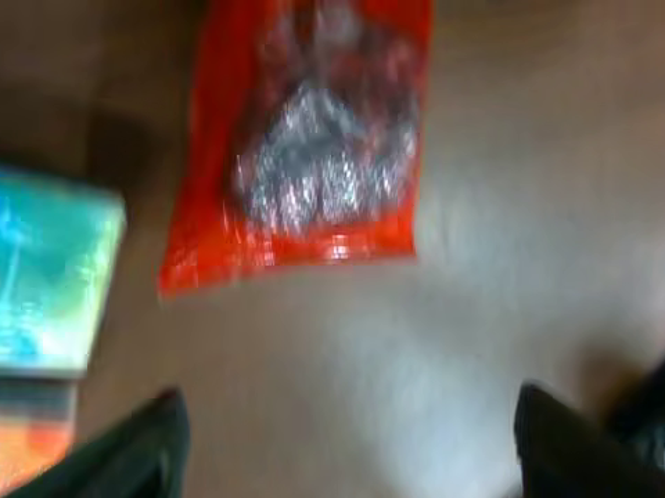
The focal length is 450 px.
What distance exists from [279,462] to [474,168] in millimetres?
184

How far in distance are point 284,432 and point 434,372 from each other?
0.314 ft

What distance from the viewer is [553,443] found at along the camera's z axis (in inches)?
3.00

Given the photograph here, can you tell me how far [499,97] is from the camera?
0.235 m

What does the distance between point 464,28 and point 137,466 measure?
222mm

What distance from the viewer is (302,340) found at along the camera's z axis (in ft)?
0.709

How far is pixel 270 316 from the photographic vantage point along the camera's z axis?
205mm

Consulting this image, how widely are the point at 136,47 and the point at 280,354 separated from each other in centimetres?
13.8

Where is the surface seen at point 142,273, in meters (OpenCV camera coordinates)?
(-0.072, 0.009, 0.174)

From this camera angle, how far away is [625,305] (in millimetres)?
356

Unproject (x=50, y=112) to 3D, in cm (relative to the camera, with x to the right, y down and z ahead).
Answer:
(-9.1, -4.4, 14.9)

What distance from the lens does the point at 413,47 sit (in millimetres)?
173

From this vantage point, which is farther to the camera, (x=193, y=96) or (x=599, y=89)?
(x=599, y=89)

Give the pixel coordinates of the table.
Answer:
(561, 208)

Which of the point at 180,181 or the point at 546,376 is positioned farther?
the point at 546,376

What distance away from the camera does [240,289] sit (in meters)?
0.195

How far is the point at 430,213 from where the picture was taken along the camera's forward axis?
0.766 ft

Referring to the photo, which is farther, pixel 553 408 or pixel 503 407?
pixel 503 407
